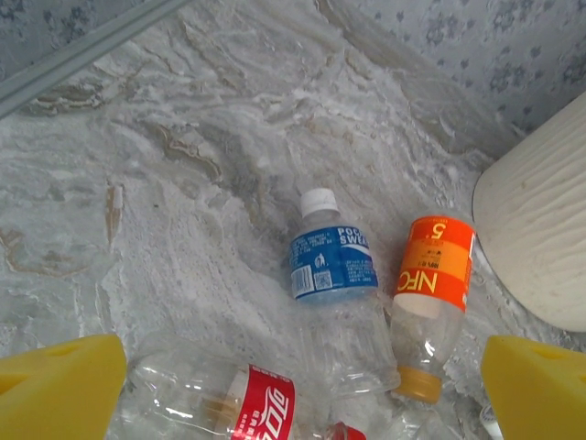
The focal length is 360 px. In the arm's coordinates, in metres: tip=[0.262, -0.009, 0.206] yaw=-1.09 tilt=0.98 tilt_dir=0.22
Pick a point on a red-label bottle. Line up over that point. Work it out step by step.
Red-label bottle: at (230, 403)
Where the gripper would land: (211, 386)
Gap right in the picture ≈ 0.008 m
Gap up in the picture ≈ -0.010 m
Picture right, in the arm's axes = (cos(yaw), sin(yaw)) = (cos(-1.09), sin(-1.09)) = (0.462, -0.887)
Picture up, in the arm's axes = (-sin(yaw), cos(yaw)) = (0.887, 0.462)
Move = gap right × picture right + gap up × picture up = 0.008 × (0.462, -0.887) + (-0.010) × (0.887, 0.462) = (-0.005, -0.012) m
Target = tip + move = (0.262, -0.009) + (-0.005, -0.012) = (0.257, -0.021) m
Distance to move = √((-0.005)² + (-0.012)²) = 0.013 m
Lined up already (within 0.02 m)? 0.013 < 0.02, so yes
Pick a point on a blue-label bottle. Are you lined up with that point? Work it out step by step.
Blue-label bottle: at (334, 276)
Where the gripper would land: (211, 386)
Gap right in the picture ≈ 0.074 m
Gap up in the picture ≈ 0.072 m
Picture right, in the arm's axes = (cos(yaw), sin(yaw)) = (cos(-1.09), sin(-1.09)) = (0.462, -0.887)
Picture up, in the arm's axes = (-sin(yaw), cos(yaw)) = (0.887, 0.462)
Move = gap right × picture right + gap up × picture up = 0.074 × (0.462, -0.887) + 0.072 × (0.887, 0.462) = (0.098, -0.032) m
Target = tip + move = (0.262, -0.009) + (0.098, -0.032) = (0.360, -0.041) m
Distance to move = √(0.098² + (-0.032)²) = 0.103 m
Lined up (within 0.02 m)? 0.103 ≥ 0.02, so no
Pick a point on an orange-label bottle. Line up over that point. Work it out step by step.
Orange-label bottle: at (432, 276)
Where the gripper would land: (211, 386)
Gap right in the picture ≈ 0.163 m
Gap up in the picture ≈ 0.084 m
Picture right, in the arm's axes = (cos(yaw), sin(yaw)) = (cos(-1.09), sin(-1.09)) = (0.462, -0.887)
Picture up, in the arm's axes = (-sin(yaw), cos(yaw)) = (0.887, 0.462)
Move = gap right × picture right + gap up × picture up = 0.163 × (0.462, -0.887) + 0.084 × (0.887, 0.462) = (0.150, -0.106) m
Target = tip + move = (0.262, -0.009) + (0.150, -0.106) = (0.412, -0.115) m
Distance to move = √(0.150² + (-0.106)²) = 0.184 m
Lined up already (within 0.02 m)? 0.184 ≥ 0.02, so no
